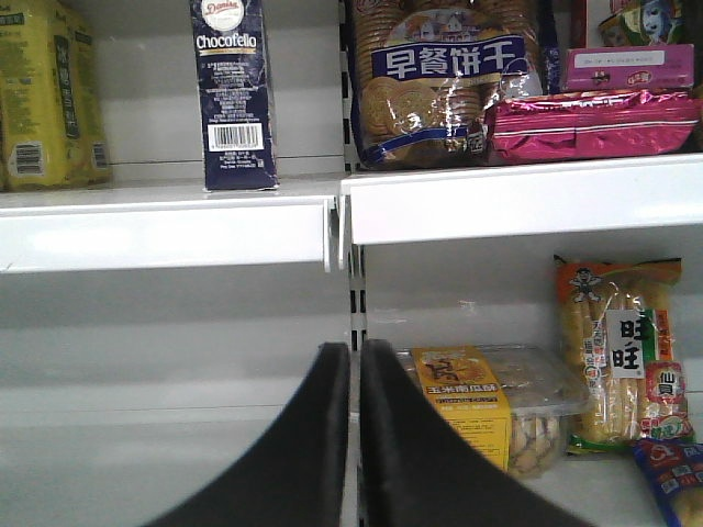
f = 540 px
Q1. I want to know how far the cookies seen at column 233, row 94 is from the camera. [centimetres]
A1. 31.7 cm

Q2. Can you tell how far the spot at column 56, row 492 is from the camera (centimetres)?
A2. 54.9 cm

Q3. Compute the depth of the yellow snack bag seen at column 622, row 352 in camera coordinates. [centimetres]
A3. 56.3 cm

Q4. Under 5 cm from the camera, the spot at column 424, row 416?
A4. no

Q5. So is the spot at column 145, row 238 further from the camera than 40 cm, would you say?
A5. no

